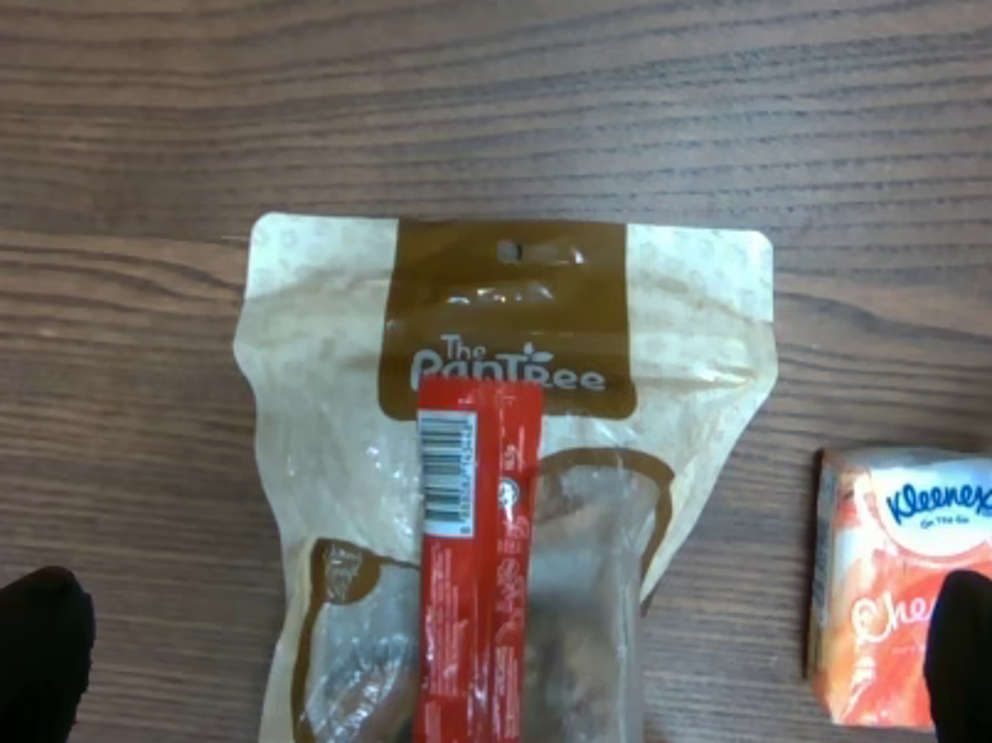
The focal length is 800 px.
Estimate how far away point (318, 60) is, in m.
0.242
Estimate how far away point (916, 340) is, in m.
0.240
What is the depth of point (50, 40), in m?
0.244
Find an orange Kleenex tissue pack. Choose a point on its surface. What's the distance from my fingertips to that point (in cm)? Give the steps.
Where the fingertips would meet: at (492, 616), depth ≈ 9.5 cm
Orange Kleenex tissue pack: at (921, 515), depth ≈ 21.7 cm
Forward = object depth - fingertip depth = 21.7 - 9.5 = 12.2 cm
Right of the fingertips ≈ 11.6 cm
Down from the fingertips ≈ 1.6 cm
Total distance = sqrt(forward^2 + right^2 + down^2) = sqrt(12.2^2 + 11.6^2 + 1.6^2) = 16.9 cm
